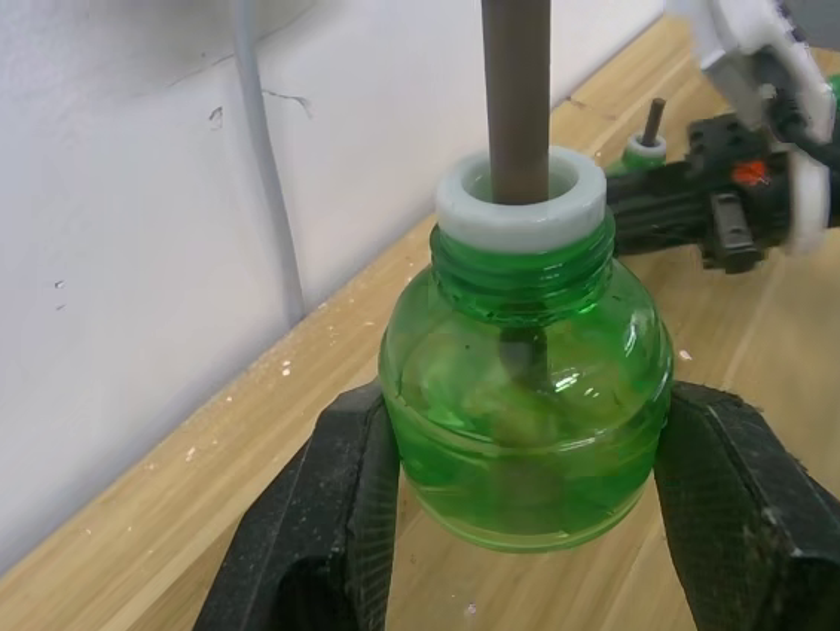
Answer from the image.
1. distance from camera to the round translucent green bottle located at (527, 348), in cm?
7.5 centimeters, roughly.
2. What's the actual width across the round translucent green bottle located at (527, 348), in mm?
Somewhere near 41 millimeters.
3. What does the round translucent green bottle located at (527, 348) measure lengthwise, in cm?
5.8 centimeters.
